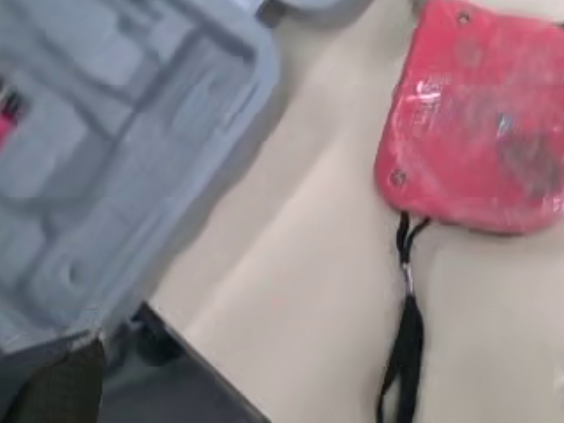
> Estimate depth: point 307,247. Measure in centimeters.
20.3 centimeters
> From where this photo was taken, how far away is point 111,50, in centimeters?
21.3 centimeters
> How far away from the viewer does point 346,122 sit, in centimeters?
20.7 centimeters
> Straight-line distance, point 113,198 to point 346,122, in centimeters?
7.3 centimeters
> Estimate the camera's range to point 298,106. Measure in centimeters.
21.1 centimeters
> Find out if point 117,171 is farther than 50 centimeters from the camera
no
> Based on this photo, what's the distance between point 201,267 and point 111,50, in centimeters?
7.0 centimeters
